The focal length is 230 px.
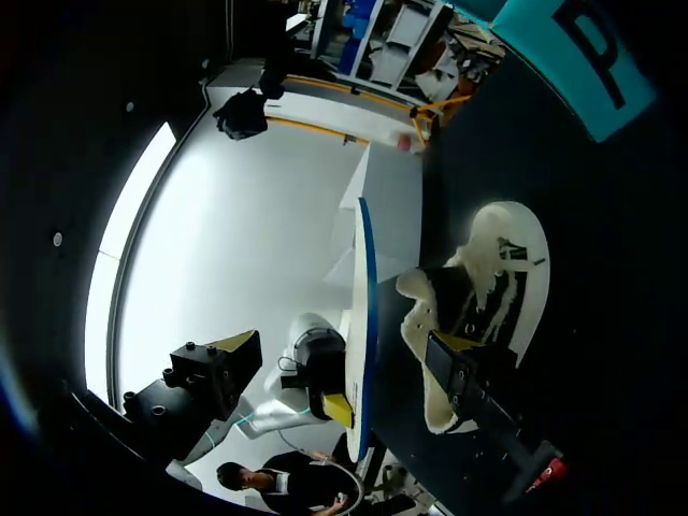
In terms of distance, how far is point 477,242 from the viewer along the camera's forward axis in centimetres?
17.1

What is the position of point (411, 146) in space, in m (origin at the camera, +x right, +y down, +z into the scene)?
(0.685, -1.139, 2.121)

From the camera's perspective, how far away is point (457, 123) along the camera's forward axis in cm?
36.9

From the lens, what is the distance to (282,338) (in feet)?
4.975

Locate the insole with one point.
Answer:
[366,312]

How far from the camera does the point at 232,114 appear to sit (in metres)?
1.150

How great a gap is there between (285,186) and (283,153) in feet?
1.129

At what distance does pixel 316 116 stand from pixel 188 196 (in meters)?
1.442

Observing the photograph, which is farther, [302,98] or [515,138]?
[302,98]

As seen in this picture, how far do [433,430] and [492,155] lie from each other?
36.7 cm

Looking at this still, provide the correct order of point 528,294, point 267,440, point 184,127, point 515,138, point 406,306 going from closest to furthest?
point 528,294 < point 515,138 < point 406,306 < point 267,440 < point 184,127

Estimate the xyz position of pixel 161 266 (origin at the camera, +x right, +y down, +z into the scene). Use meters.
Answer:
(-1.505, 0.087, 1.406)

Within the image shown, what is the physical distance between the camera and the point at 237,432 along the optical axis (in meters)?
1.160

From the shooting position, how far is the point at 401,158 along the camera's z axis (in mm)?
501

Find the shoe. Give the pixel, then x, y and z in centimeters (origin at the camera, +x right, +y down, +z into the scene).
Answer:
(489, 291), at (11.8, 3.0, 15.7)

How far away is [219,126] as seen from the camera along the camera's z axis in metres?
1.281

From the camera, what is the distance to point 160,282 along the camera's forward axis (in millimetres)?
1375

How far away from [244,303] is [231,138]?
1223 millimetres

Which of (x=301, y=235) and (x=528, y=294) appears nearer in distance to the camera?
(x=528, y=294)
